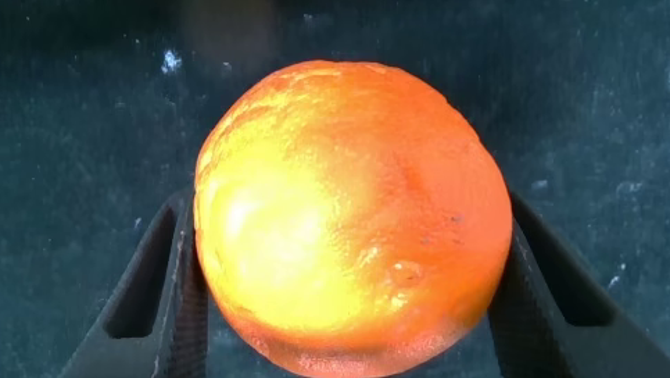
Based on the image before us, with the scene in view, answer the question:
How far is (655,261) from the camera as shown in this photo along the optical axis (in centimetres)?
18.1

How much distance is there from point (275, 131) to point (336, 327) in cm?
3.7

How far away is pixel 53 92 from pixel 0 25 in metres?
0.020

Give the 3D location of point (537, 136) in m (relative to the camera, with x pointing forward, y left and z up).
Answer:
(0.153, -0.066, 0.017)

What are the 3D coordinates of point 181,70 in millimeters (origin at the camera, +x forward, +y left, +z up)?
(125, 44, 34)

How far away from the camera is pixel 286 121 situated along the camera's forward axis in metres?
0.083

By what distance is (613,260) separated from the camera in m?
0.177

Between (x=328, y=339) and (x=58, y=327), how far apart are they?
11.5 cm

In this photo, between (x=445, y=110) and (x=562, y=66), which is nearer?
(x=445, y=110)

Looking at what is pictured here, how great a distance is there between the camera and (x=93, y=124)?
0.125 metres

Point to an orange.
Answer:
(351,218)

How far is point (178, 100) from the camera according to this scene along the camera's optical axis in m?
0.128

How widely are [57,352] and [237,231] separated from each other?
0.117 m

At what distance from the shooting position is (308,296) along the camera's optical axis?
7.8cm

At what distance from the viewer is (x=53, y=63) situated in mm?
118

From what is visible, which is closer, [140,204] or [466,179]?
[466,179]

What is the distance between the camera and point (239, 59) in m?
0.127

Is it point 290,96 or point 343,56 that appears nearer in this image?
point 290,96
